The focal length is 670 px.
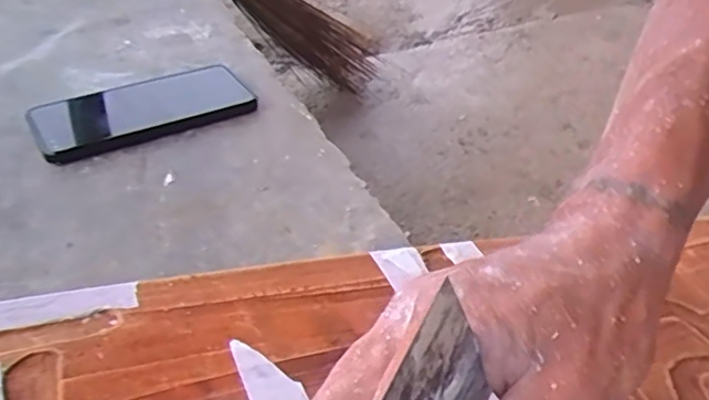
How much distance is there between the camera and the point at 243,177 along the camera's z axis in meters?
0.50

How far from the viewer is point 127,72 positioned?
0.62m

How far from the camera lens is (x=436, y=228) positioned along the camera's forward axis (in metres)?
1.17

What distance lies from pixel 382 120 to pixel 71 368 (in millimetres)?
1210

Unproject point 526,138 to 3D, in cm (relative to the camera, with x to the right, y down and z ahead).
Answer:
(35.9, -12.8, 140.0)

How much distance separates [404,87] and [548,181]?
0.44 meters

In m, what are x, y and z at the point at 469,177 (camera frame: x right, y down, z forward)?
(0.222, -0.044, 1.290)

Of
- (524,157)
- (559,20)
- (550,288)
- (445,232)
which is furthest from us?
(559,20)

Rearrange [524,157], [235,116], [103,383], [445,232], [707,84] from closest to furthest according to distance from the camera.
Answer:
1. [707,84]
2. [103,383]
3. [235,116]
4. [445,232]
5. [524,157]

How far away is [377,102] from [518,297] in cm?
132.1

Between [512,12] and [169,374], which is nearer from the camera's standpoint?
[169,374]

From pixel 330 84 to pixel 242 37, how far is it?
0.86 metres

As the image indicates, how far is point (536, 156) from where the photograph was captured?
1360 millimetres

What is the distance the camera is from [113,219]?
457 mm

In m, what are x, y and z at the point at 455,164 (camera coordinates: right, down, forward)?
(0.199, -0.071, 1.319)

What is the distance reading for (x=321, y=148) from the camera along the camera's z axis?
53.7 cm

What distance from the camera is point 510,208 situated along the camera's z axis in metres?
1.23

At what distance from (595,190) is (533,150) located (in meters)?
1.17

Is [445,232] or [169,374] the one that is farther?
[445,232]

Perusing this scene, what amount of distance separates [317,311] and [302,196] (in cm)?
17.1

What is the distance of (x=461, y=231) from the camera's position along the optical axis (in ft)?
3.89

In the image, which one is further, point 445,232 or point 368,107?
point 368,107

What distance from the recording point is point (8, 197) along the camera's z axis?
0.47 m
